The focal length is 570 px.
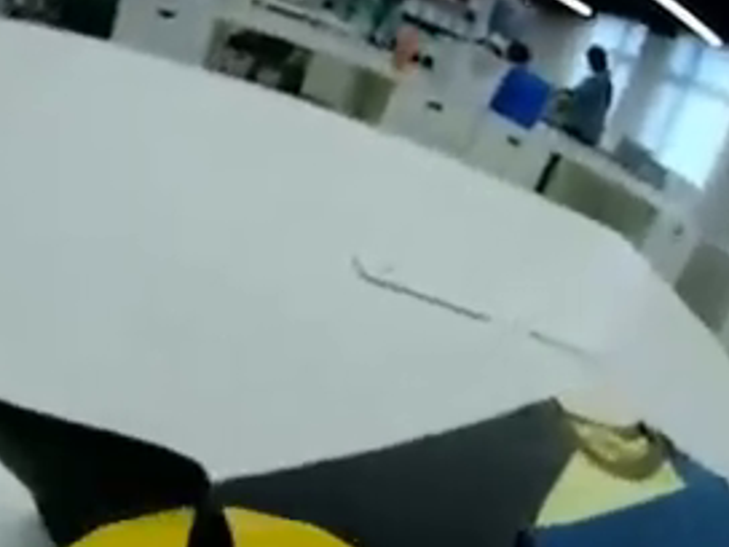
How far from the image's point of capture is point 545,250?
2.673 ft

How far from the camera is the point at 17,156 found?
436 millimetres

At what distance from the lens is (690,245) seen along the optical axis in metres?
2.898

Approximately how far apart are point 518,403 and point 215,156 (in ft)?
1.338

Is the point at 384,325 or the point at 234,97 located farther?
the point at 234,97

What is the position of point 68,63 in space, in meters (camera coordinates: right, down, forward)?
(-0.436, -0.330, 0.741)

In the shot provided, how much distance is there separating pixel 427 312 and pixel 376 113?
2.110m

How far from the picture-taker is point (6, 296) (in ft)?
0.948

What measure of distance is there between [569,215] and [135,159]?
0.912 metres

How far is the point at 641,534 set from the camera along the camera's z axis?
1.095ft

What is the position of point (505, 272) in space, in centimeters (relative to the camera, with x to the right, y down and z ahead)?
(16.5, -0.2, 64.8)

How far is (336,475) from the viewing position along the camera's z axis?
0.277 meters

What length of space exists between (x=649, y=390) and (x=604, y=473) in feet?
0.717

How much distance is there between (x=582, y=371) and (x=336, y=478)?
1.085ft

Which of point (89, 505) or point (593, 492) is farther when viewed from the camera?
point (593, 492)

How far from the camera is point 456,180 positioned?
3.149 ft

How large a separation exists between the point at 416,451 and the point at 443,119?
87.61 inches

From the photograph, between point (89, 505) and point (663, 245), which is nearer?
point (89, 505)

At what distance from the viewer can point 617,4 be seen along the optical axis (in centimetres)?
522.2

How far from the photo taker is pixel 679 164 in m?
4.243

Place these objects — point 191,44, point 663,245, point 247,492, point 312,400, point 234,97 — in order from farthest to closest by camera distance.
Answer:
point 663,245 → point 191,44 → point 234,97 → point 312,400 → point 247,492

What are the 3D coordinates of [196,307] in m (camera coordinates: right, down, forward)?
(-0.110, 0.022, 0.362)

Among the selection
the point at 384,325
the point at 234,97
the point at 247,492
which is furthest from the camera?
the point at 234,97
